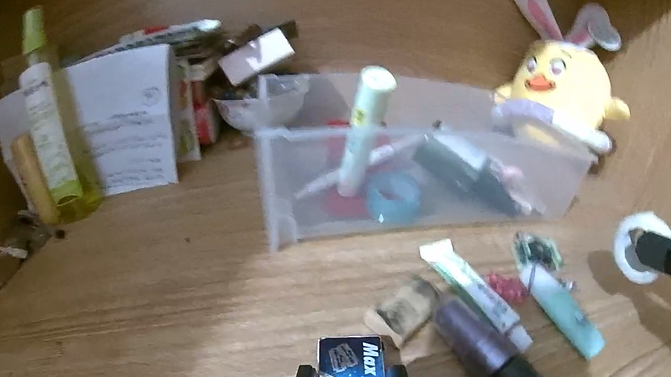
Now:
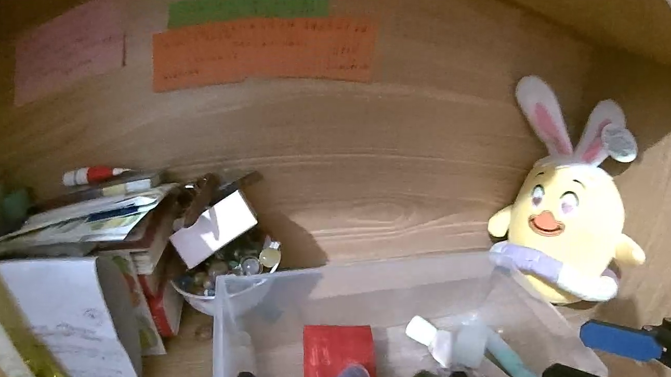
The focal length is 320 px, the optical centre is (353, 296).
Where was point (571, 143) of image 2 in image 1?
[561, 31]
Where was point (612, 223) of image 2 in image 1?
[599, 87]
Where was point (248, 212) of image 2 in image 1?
[287, 43]
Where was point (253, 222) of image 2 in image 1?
[291, 51]
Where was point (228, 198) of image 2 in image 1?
[271, 33]
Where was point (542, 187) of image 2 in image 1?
[535, 58]
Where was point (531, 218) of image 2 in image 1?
[527, 80]
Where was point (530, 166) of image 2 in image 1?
[526, 49]
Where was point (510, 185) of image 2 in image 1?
[509, 64]
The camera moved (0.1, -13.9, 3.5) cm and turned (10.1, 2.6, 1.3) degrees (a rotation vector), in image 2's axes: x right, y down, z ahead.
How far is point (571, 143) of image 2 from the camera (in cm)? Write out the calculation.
Same point in image 1: (561, 31)
Lens distortion: too large to triangulate
Depth ~ 30.5 cm
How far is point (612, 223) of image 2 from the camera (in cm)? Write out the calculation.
Same point in image 1: (599, 87)
Lens distortion: too large to triangulate
Depth ~ 26.0 cm
